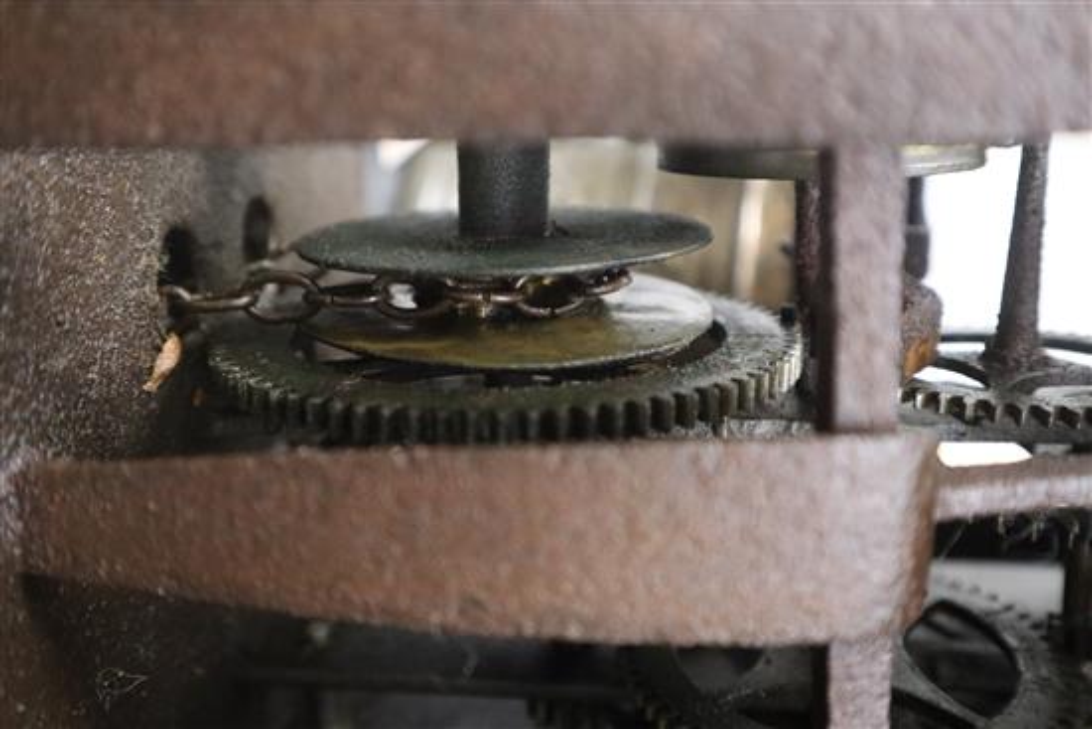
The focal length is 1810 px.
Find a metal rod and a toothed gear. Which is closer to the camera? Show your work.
Metal rod: at (1023, 269), depth: about 44.4 cm
Toothed gear: at (519, 398), depth: about 37.7 cm
Comparison: 37.7 < 44.4
Closer: toothed gear
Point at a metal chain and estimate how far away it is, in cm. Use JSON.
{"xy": [398, 294], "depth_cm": 44.6}
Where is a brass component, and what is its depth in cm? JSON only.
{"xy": [533, 338], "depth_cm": 40.6}
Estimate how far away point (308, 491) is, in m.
0.325
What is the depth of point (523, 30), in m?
0.311
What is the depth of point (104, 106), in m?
0.318
